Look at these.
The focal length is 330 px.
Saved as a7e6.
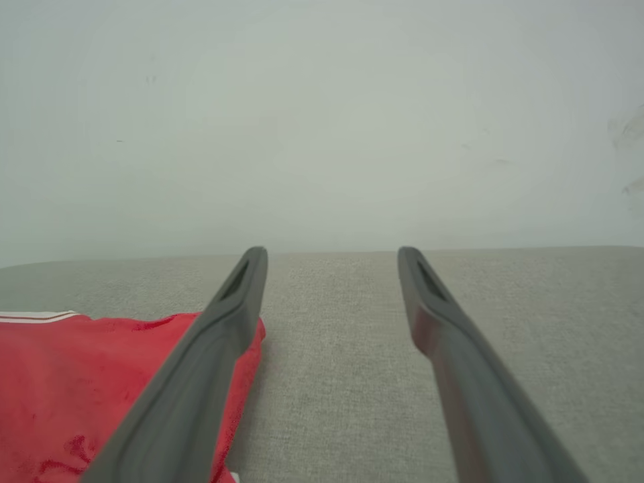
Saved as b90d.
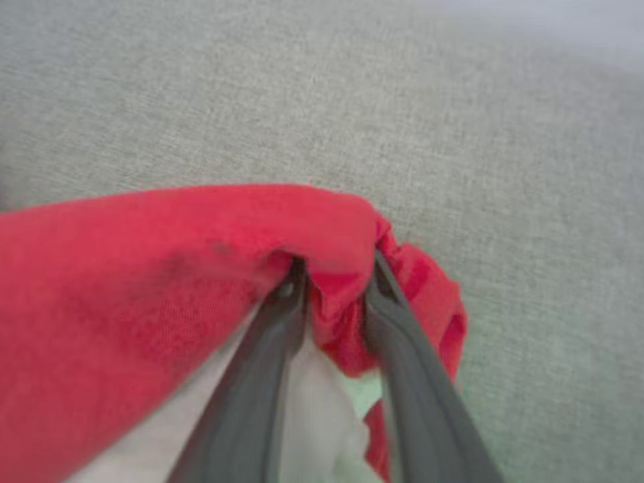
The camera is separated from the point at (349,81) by 0.139 m.
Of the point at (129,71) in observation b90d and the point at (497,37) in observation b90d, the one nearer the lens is the point at (129,71) in observation b90d.
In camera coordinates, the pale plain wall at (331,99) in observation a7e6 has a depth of 0.510 m.
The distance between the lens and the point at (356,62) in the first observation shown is 0.480 m.
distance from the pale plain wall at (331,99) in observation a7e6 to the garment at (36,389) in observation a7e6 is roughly 0.483 m
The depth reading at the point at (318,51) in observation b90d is 0.143 m.
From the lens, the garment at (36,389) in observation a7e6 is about 0.213 m away.
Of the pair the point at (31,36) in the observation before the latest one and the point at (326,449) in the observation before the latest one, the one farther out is the point at (31,36) in the observation before the latest one.
